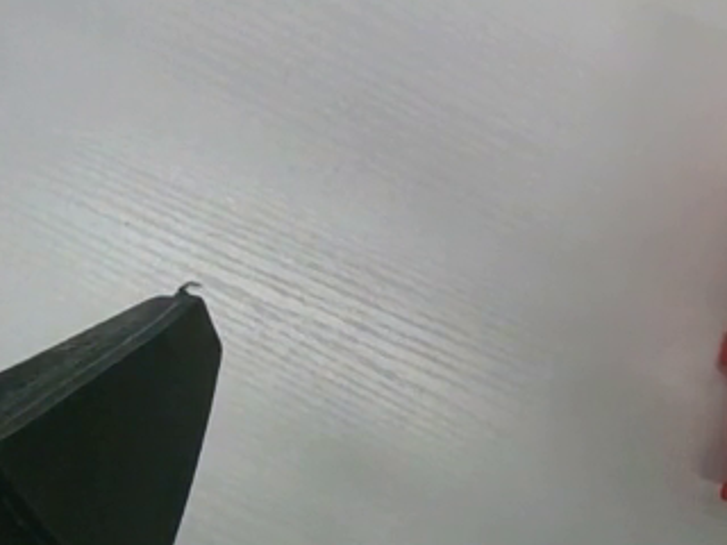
### Where along the depth axis is the spot at 514,312, counting from the camera?
About 0.348 metres.

### Where along the depth axis is the spot at 400,130, counting from the camera?
About 0.353 metres.

### Where along the depth axis is the spot at 87,14, counting from the camera?
About 0.346 metres.

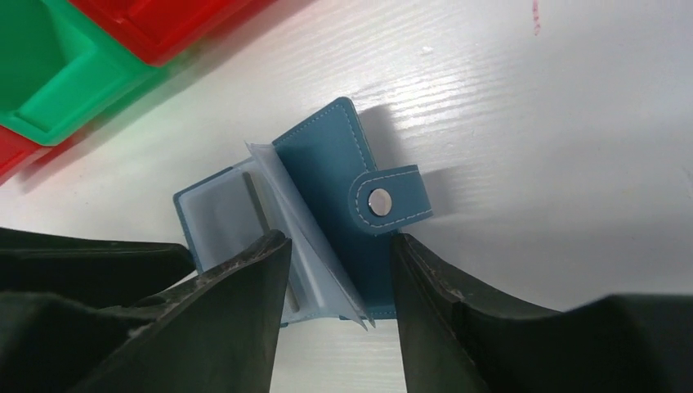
### Where along the depth axis is the spot at 259,75, counting from the camera?
About 0.203 metres.

### Where along the depth axis is the spot at 597,244, counting from the camera?
About 0.148 metres.

### Where along the depth axis is the spot at 666,42, counting from the camera?
About 0.130 metres.

